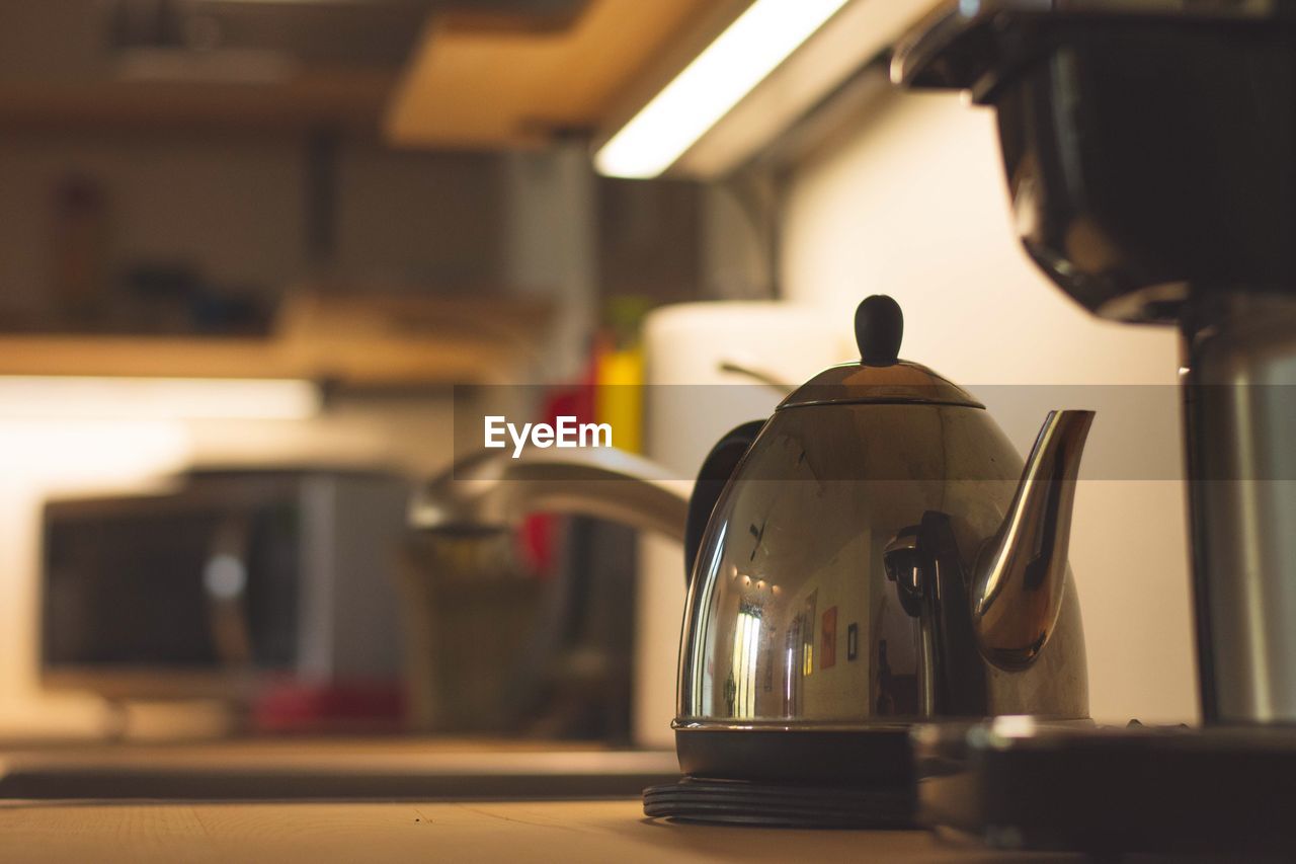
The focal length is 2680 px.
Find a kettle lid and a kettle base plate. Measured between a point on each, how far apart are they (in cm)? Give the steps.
Kettle lid: at (879, 370), depth ≈ 115.6 cm
Kettle base plate: at (790, 777), depth ≈ 110.1 cm
Difference across the image ≈ 17.3 cm
Depth difference = 115.6 − 110.1 = 5.5 cm
Distance = √(difference across the image² + depth difference²) = √(17.3² + 5.5²) = 18.2 cm
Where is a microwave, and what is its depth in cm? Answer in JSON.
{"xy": [227, 585], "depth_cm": 331.2}
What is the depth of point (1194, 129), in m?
1.004
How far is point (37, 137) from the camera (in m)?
3.936
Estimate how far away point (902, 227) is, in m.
1.730
